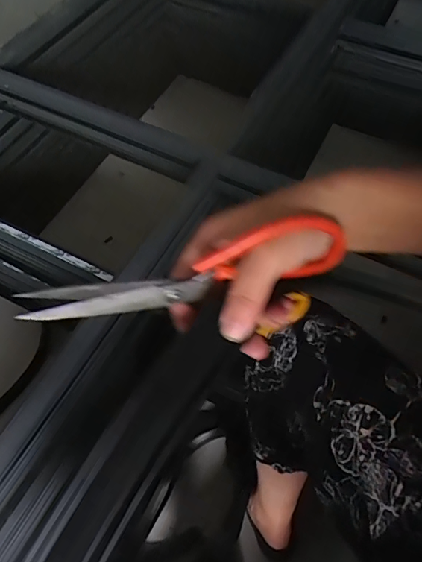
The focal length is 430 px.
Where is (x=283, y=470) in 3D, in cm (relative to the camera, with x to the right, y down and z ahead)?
(10.9, 28.4, 64.9)

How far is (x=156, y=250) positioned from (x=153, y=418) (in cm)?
75.7

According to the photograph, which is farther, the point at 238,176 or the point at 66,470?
the point at 238,176

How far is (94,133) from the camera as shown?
3.075 ft

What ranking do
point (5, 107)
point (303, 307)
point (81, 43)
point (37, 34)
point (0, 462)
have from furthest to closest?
point (81, 43)
point (37, 34)
point (5, 107)
point (0, 462)
point (303, 307)

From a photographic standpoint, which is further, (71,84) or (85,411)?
(71,84)

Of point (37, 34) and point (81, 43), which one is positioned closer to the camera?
point (37, 34)

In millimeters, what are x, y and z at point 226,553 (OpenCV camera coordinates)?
(30, 527, 837)

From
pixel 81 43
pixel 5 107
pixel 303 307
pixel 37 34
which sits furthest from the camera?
pixel 81 43

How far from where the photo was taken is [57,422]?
24.58 inches

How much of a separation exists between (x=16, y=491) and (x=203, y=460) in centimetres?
40.7

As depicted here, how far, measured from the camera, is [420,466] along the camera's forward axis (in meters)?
0.45

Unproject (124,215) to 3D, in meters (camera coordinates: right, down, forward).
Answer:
(-0.293, -0.220, 1.462)

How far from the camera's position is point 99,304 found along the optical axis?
0.26 meters

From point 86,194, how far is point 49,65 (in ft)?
1.32

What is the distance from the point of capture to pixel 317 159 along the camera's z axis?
53.16 inches

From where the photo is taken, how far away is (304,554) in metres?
0.80

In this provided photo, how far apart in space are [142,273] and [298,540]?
33.04 inches

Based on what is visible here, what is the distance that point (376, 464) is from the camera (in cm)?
46.9

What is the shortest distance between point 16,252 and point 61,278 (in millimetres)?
107

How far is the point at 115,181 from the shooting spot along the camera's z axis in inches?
54.29

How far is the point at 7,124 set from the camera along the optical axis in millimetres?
1012

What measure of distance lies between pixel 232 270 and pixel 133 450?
0.47 meters
